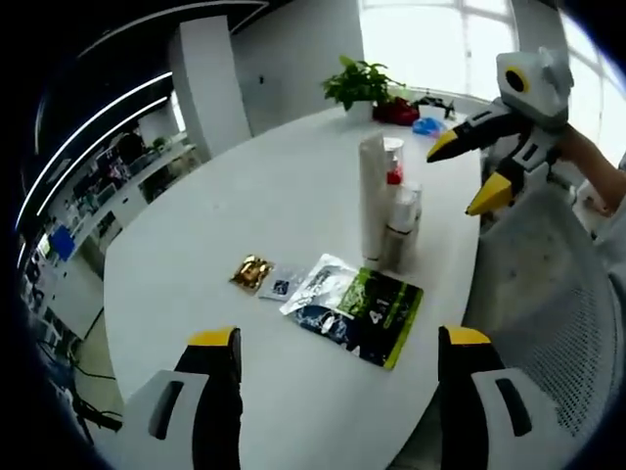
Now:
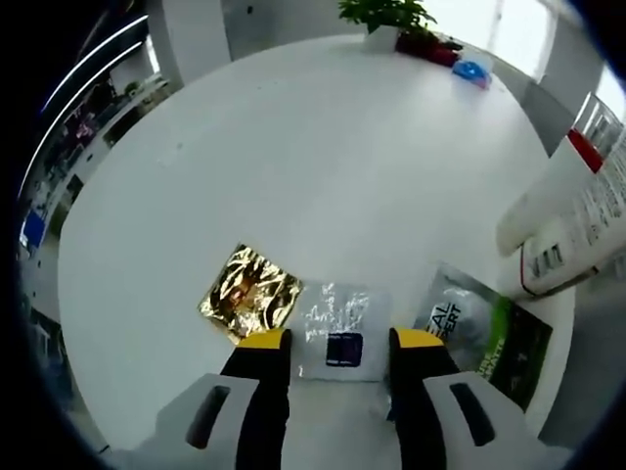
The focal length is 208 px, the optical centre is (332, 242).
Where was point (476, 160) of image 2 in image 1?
hidden
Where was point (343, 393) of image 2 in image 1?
[273, 303]
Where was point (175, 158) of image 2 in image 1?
[214, 214]
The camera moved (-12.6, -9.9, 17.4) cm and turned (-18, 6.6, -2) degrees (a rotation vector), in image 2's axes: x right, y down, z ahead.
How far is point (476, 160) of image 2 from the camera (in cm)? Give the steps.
Same point in image 1: hidden, so can't triangulate
Depth ≈ 20.5 cm
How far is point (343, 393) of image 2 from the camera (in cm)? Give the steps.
Same point in image 1: (273, 303)
Lens distortion: too large to triangulate
Depth ≈ 10.5 cm
